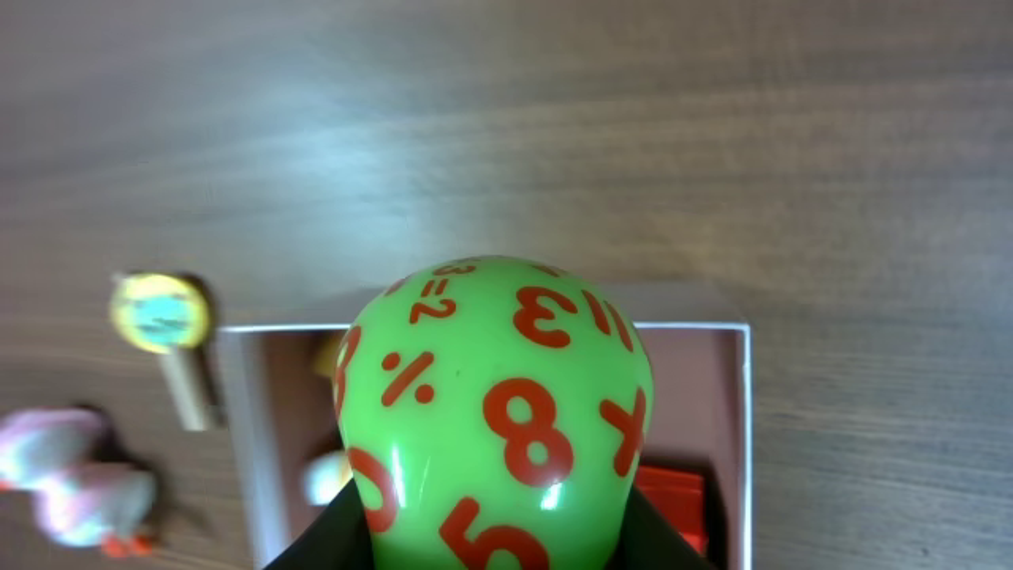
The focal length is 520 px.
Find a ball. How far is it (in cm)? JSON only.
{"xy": [499, 412], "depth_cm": 6.6}
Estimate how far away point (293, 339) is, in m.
0.23
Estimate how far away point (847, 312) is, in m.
0.23
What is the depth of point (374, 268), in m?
0.28
